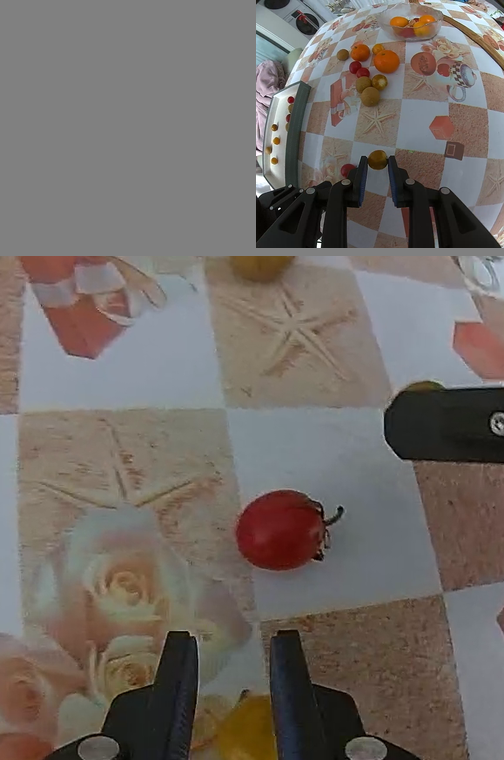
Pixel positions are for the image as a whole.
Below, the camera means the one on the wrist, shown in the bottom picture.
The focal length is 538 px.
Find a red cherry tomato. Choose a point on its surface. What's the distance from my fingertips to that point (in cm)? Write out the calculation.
Where the fingertips would meet: at (232, 648), depth ≈ 13.1 cm
Red cherry tomato: at (279, 530), depth ≈ 13.9 cm
Forward = object depth - fingertip depth = 13.9 - 13.1 = 0.8 cm
Right of the fingertips ≈ 1.2 cm
Down from the fingertips ≈ -2.9 cm
Straight-line distance = sqrt(forward^2 + right^2 + down^2) = sqrt(0.8^2 + 1.2^2 + (-2.9)^2) = 3.2 cm
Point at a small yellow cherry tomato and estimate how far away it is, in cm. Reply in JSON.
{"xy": [246, 737], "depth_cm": 13.0}
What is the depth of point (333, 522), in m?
0.16
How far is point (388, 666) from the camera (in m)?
0.15
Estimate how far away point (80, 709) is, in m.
0.13
